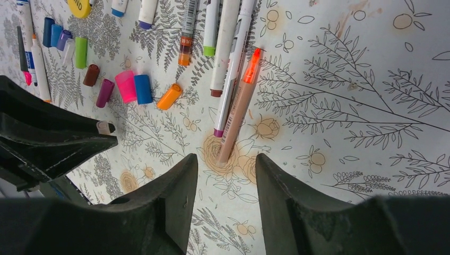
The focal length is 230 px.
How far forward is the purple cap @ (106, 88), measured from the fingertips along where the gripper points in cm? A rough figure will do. 14 centimeters
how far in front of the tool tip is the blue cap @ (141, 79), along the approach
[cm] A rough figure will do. 11 centimeters
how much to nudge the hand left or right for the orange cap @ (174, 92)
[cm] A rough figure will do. left by 5 centimeters
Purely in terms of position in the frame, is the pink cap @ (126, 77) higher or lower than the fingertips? higher
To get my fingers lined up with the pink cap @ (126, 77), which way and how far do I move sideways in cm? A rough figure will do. left by 11 centimeters
